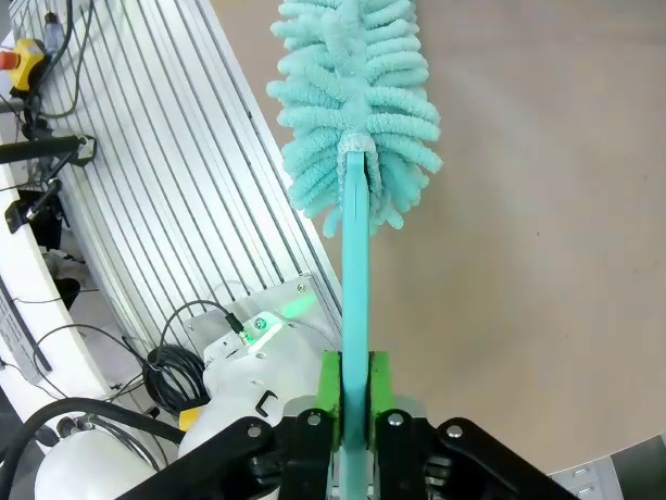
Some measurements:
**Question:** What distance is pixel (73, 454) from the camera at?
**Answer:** 22.3 cm

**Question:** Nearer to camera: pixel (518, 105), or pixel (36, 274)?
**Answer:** pixel (518, 105)

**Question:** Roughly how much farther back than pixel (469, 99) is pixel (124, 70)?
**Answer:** 21.6 cm

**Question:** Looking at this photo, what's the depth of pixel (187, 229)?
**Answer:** 55.1 cm

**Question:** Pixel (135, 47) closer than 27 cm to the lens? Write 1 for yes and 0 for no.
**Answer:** 0

